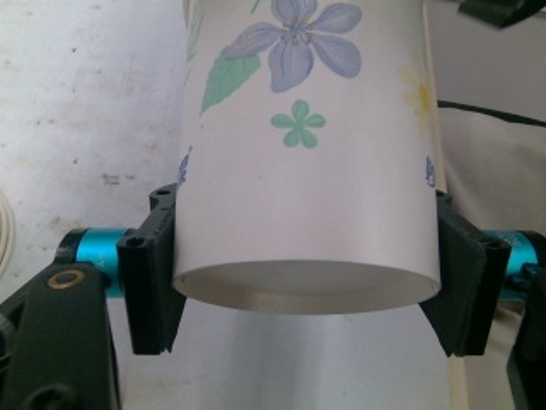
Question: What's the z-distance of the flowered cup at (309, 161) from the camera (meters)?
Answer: 0.057 meters

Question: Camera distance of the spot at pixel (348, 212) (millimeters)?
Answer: 56 millimeters

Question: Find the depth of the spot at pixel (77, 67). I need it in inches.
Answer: 7.9 inches

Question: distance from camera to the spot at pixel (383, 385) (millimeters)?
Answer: 161 millimeters

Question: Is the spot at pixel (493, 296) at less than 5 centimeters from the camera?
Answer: No

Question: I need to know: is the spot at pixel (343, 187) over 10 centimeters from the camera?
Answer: No

